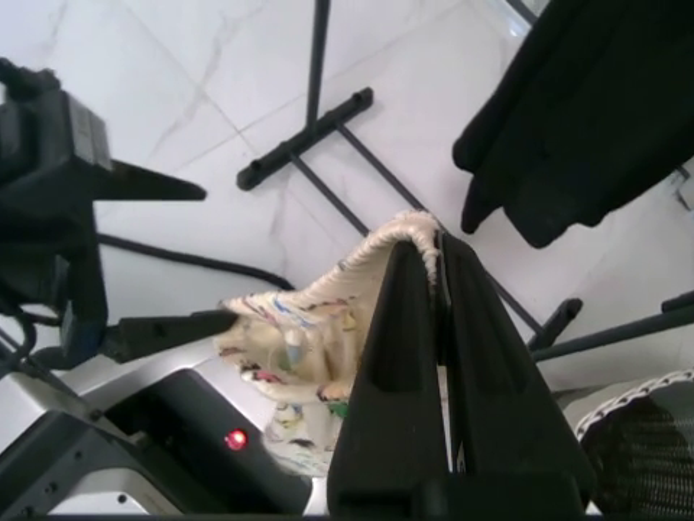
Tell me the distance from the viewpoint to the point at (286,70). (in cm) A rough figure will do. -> About 119 cm.
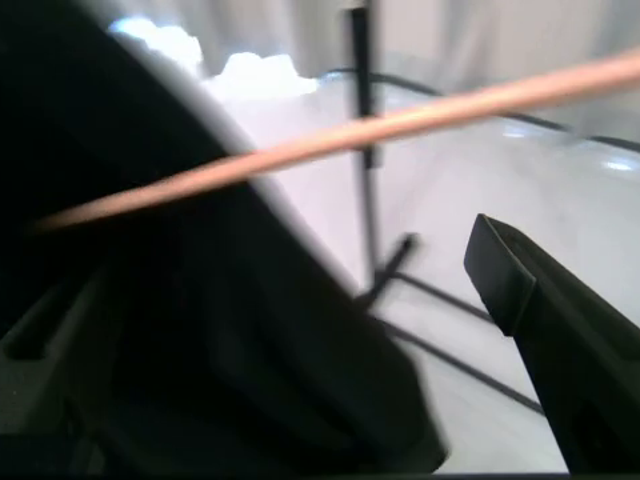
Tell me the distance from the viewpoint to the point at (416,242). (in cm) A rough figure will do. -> About 124 cm.
